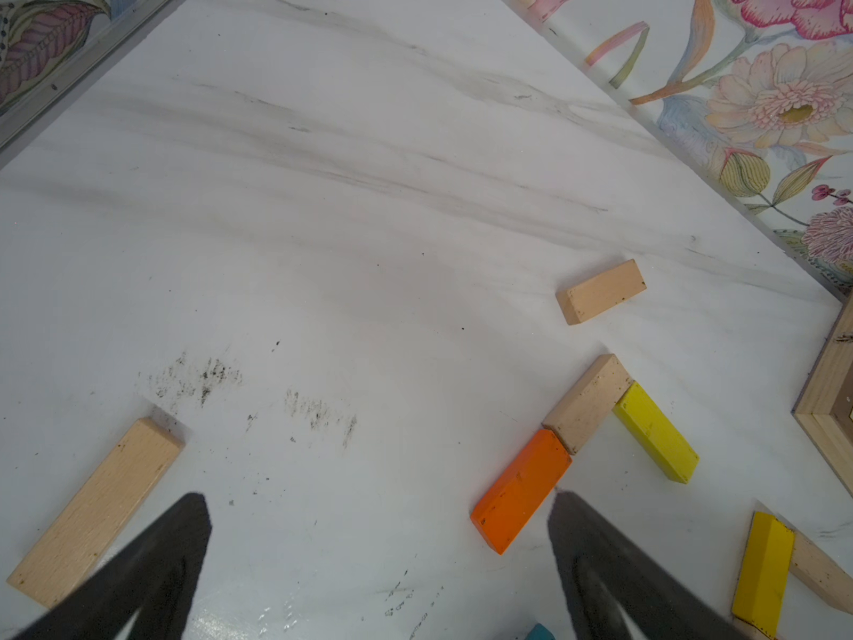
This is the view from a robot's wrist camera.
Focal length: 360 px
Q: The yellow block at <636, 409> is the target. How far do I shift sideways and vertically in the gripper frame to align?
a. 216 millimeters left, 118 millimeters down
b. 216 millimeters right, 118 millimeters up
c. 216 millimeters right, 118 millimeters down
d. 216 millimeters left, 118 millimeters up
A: c
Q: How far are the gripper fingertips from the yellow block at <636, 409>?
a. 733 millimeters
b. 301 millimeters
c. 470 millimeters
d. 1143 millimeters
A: b
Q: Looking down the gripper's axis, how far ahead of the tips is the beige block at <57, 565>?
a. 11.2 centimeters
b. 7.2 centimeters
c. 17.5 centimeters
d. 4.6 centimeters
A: d
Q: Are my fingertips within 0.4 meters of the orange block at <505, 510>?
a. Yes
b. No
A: a
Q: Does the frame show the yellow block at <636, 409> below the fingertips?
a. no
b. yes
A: a
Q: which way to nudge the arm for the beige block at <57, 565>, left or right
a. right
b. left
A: b
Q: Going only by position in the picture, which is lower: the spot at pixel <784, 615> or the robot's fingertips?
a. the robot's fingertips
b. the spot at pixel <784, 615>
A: b
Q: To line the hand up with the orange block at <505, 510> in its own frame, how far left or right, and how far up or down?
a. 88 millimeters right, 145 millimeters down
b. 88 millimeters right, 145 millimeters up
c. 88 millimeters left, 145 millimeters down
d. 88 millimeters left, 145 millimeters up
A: a
